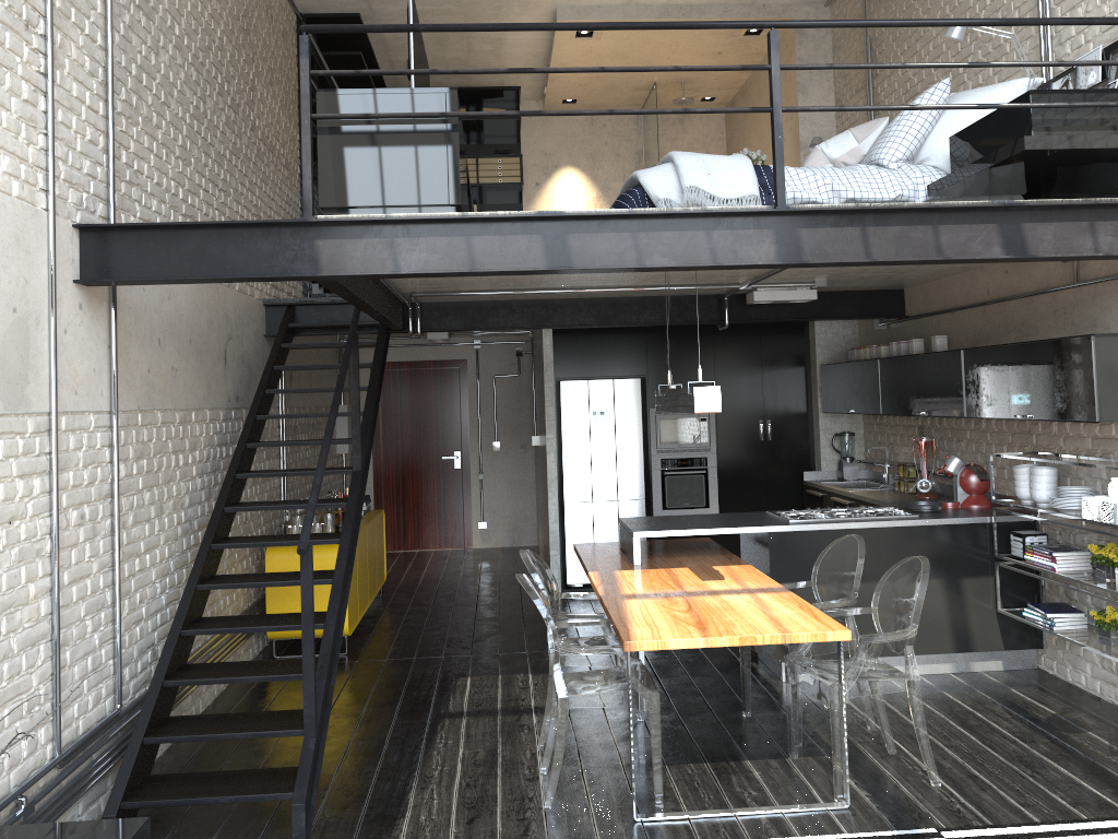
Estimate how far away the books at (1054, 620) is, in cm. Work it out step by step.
Opposite edges: (1023, 617), (1086, 621)
Real span ~ 34.5 cm
Apparent span = sqrt((1086 - 1023)**2 + (621 - 617)**2) = 63 px
Focal length ~ 970 px
Depth = focal length * real span / apparent span = 970 * 34.5 / 63 = 531.2 cm
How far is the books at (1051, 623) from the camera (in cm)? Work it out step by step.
Opposite edges: (1023, 617), (1086, 619)
Real span ~ 34.6 cm
Apparent span = sqrt((1086 - 1023)**2 + (619 - 617)**2) = 63 px
Depth = focal length * real span / apparent span = 970 * 34.6 / 63 = 532.7 cm
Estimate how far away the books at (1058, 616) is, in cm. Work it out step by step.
Opposite edges: (1023, 609), (1085, 614)
Real span ~ 34.0 cm
Apparent span = sqrt((1085 - 1023)**2 + (614 - 609)**2) = 62 px
Depth = focal length * real span / apparent span = 970 * 34.0 / 62 = 531.9 cm
